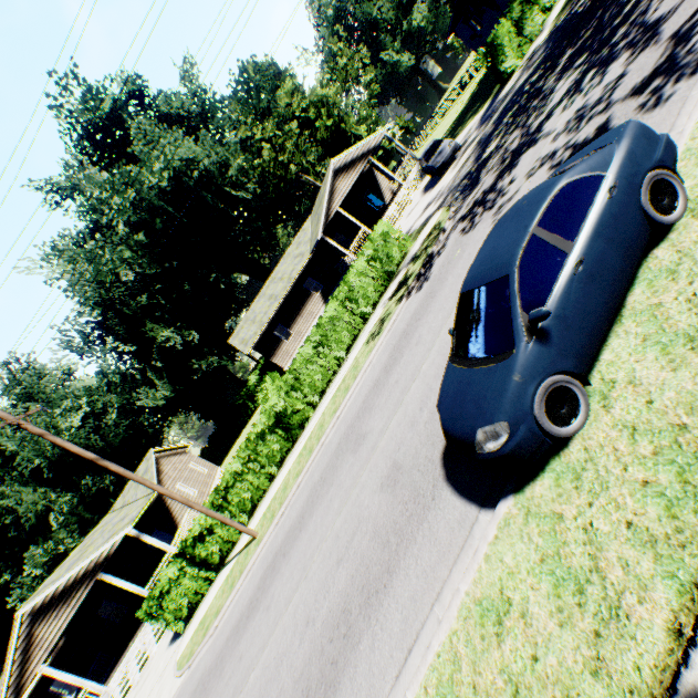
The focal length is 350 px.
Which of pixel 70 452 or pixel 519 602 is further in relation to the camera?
pixel 70 452

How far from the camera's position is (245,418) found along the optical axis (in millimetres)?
46703

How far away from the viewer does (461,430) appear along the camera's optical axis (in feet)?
15.0

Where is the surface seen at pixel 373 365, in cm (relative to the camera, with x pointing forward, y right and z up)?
(1278, 89, -60)

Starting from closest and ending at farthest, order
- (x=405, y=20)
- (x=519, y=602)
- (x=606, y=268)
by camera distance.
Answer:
(x=519, y=602)
(x=606, y=268)
(x=405, y=20)

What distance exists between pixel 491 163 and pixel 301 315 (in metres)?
20.8

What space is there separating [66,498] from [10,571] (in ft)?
48.2

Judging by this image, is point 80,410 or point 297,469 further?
point 80,410

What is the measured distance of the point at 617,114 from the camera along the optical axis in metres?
7.42

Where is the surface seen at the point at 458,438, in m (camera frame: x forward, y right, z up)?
(4.66, 1.45, -1.18)

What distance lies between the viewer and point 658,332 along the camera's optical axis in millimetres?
3897

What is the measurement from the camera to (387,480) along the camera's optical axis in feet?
24.4

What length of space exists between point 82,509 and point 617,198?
211 ft

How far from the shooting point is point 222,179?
41842mm

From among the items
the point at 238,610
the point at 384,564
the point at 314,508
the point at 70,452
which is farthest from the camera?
the point at 70,452

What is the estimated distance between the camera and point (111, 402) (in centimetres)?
5503

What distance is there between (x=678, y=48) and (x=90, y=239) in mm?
57219

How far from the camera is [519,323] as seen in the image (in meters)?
4.13

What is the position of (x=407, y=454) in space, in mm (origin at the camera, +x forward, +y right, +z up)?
(7321, 1217, -2169)

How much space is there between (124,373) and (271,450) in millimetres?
56988

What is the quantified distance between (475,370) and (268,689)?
7596 millimetres

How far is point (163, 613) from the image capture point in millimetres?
15098

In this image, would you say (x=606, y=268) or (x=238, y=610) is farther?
(x=238, y=610)
